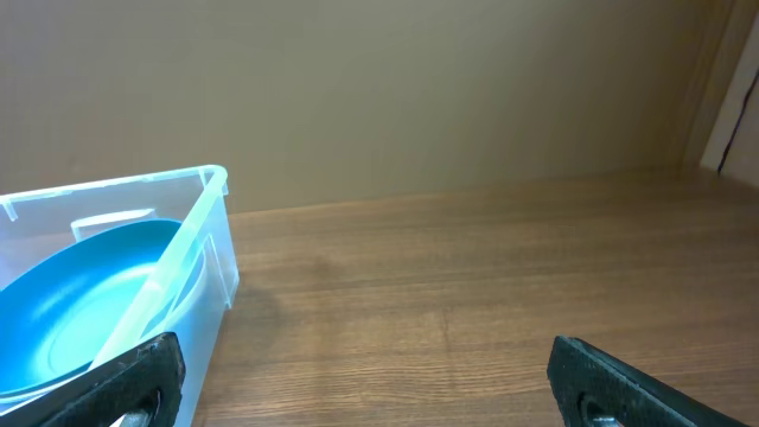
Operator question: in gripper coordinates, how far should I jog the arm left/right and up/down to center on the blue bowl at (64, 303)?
0.318 metres to the left; 0.173 metres down
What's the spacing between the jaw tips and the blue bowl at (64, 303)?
~0.434 metres
